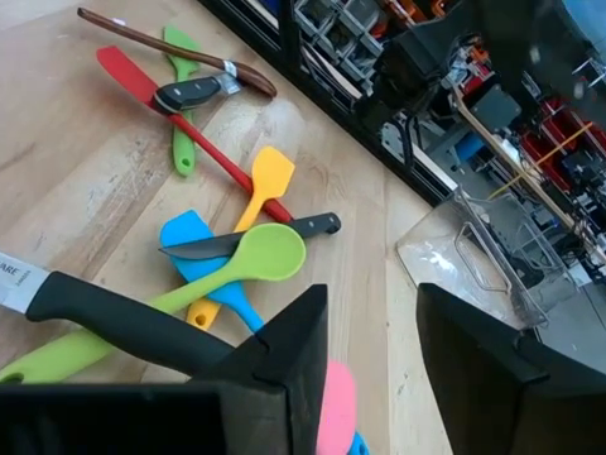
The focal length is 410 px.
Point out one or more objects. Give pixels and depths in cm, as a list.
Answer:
- black-handled knife [78,303]: 19.5 cm

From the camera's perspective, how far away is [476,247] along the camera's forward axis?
1.306 ft

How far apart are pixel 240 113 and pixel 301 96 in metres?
0.151

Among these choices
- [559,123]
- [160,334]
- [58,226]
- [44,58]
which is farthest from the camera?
[559,123]

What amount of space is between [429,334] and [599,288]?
17.156ft

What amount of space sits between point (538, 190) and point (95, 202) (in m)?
2.324

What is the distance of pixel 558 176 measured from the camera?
3.989 m

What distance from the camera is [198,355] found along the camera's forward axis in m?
0.204

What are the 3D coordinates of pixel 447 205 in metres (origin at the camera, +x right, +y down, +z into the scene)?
(0.153, -0.023, 0.421)

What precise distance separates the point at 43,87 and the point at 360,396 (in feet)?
1.025

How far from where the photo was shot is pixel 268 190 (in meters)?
0.355

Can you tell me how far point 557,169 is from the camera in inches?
158.47

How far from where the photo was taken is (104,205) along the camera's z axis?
263 mm

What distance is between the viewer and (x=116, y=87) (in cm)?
33.0

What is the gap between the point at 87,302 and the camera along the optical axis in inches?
7.74

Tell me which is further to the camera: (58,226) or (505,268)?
(505,268)

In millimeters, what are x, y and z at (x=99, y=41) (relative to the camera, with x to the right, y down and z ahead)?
(-167, -154, 348)

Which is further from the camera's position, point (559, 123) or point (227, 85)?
point (559, 123)
